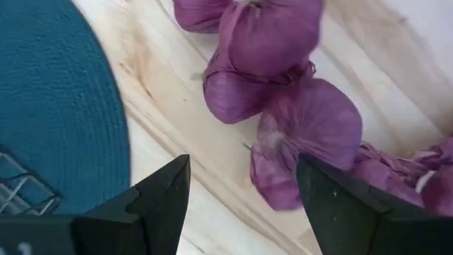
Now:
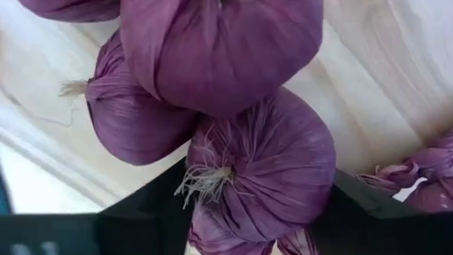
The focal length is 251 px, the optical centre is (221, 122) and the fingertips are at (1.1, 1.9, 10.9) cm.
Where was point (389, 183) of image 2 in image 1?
[420, 166]
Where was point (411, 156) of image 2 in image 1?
[437, 143]
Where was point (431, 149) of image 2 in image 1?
out of view
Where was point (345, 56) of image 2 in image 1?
[371, 66]
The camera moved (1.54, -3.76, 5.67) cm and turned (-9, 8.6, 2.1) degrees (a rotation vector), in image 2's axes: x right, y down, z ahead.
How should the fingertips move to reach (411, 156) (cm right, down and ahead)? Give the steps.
Match in image 1: (437, 143)
Lens distortion: small
With the camera's turn undone = (437, 143) rotated by (9, -8.6, -2.1) degrees = (379, 97)
Parallax in y = 97 - 156 = -59 px
Pixels from centre = 97 - 122 = -25 px
Depth = (focal length × move down - pixels from centre × move ahead) / parallax = (251 × (-3.76) - (-25) × 5.67) / (-59) = (-943.76 - (-141.75)) / (-59) = -802.01 / (-59) = 13.6 cm
Right of the camera = (x - centre x) × depth / focal length = (411 - 221) × 13.6 / 251 = 10.3 cm
Down from the camera = (y - centre y) × depth / focal length = (156 - 122) × 13.6 / 251 = 1.8 cm
From the fingertips = (right, down, depth) - fingertips = (10.3, 1.8, 13.6) - (1.1, 1.9, 10.9) = (9.2, -0.1, 2.7) cm
Between the fingers? no
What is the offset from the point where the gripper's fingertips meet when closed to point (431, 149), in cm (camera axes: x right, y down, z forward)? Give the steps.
Match in image 1: out of view, so can't triangulate
Depth ≈ 12.7 cm
Right of the camera ≈ 10.8 cm
Down from the camera ≈ 1.4 cm
From the fingertips = (right, down, depth) - fingertips = (10.8, 1.4, 12.7) - (1.1, 1.9, 10.9) = (9.7, -0.5, 1.8) cm
Between the fingers? no
